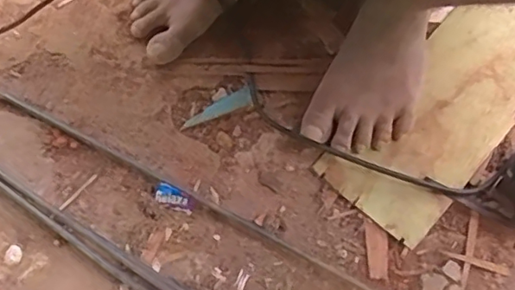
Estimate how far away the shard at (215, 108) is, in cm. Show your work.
Endpoints: (180, 127), (252, 102)
True size ≈ 8.5 cm
Size in pixels = √((252 − 180)² + (127 − 102)²) = 76 px
Focal length ≈ 540 px
Distance from the camera = focal length × true size / size in pixels = 540 × 8.5 / 76 = 60.4 cm
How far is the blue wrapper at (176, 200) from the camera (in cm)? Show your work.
Endpoints: (154, 189), (192, 205)
True size ≈ 4.2 cm
Size in pixels = √((192 − 154)² + (205 − 189)²) = 41 px
Distance from the camera = focal length × true size / size in pixels = 540 × 4.2 / 41 = 55.3 cm
